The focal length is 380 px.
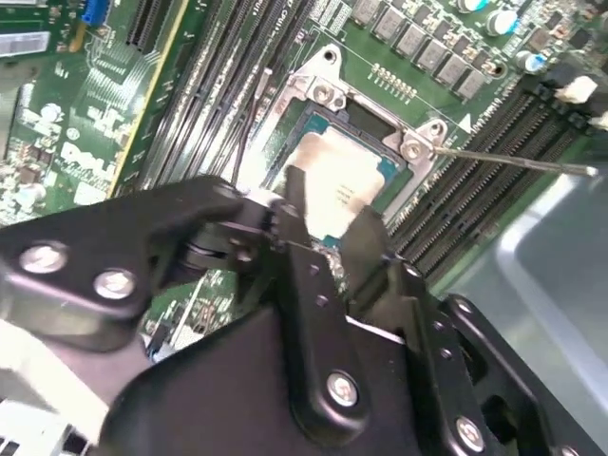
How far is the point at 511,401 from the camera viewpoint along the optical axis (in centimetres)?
9.1

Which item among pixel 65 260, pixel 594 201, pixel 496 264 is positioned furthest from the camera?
pixel 496 264

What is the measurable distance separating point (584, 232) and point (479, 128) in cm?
6.2

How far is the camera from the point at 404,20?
145mm

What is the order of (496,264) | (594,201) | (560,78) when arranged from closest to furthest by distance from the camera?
(560,78) → (594,201) → (496,264)

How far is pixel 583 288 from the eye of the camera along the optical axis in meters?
0.145

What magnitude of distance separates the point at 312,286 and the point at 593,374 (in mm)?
112

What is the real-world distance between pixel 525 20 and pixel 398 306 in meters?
0.127

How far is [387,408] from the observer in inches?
2.79

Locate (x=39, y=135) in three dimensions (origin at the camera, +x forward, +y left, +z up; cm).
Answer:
(17.2, 12.2, 4.2)

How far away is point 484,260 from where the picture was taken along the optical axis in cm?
19.6

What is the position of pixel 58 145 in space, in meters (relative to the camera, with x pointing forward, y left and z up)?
(0.175, 0.115, 0.038)

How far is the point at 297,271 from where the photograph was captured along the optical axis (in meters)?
0.086

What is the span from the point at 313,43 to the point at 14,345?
0.462 feet

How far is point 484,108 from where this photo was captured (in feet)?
0.533

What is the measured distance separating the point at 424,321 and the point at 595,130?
0.425 feet

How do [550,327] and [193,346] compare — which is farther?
[550,327]

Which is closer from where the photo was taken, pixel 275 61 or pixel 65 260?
pixel 65 260

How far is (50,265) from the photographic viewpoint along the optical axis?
2.38 inches

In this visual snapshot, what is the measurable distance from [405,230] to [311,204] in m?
0.051

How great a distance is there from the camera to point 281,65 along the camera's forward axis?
155mm

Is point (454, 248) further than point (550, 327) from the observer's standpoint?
Yes

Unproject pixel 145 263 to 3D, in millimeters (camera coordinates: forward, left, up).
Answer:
(72, 30, -7)
